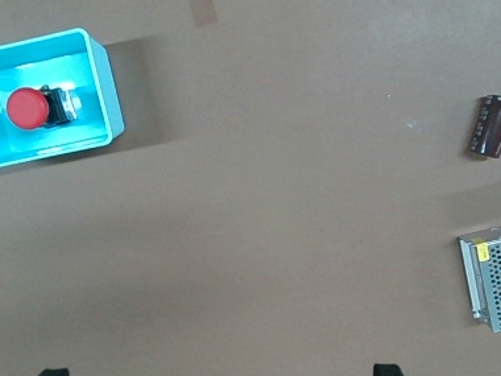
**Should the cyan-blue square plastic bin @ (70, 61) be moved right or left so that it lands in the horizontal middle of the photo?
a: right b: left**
a

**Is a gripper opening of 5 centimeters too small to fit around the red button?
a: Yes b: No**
b

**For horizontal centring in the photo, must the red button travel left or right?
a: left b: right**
b

